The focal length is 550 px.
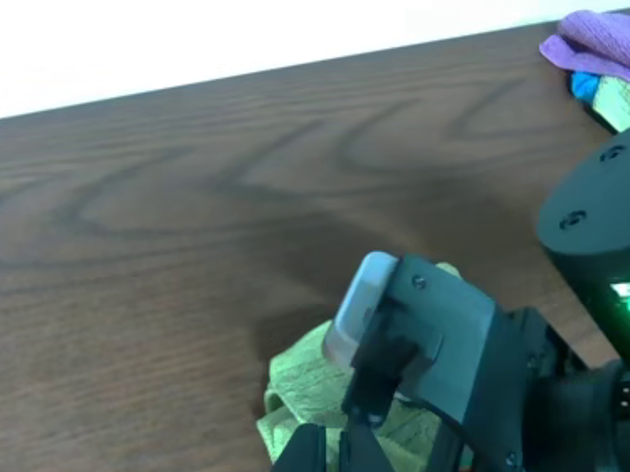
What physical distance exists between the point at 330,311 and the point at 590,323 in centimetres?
18.9

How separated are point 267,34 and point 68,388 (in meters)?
0.33

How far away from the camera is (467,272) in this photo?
39.1cm

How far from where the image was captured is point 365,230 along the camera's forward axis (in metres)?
0.40

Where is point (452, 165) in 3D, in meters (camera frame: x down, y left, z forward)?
(-0.057, -0.111, 0.441)

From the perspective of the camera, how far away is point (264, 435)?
30.0cm

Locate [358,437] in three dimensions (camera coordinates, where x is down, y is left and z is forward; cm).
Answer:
(3.1, -0.7, 8.4)

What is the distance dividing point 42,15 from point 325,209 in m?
0.25

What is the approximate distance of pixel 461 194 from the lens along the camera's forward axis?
0.43 metres

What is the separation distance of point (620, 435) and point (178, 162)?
340 mm

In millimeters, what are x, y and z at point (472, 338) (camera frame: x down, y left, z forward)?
(36, -55, 187)

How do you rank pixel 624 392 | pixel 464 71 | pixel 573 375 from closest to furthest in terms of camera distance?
pixel 624 392 → pixel 573 375 → pixel 464 71

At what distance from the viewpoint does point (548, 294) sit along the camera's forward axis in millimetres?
390

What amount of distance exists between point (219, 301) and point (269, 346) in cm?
4.5

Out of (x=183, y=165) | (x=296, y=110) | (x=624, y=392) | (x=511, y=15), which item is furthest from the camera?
(x=511, y=15)

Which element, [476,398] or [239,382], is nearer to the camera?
[476,398]

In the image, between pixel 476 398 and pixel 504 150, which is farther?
pixel 504 150

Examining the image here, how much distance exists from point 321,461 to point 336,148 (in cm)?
37.4

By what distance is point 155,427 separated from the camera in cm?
31.5

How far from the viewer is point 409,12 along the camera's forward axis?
0.51 metres

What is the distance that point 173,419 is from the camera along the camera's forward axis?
0.32m

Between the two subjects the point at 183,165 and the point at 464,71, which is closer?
the point at 183,165

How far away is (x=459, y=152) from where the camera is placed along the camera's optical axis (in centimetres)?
44.9
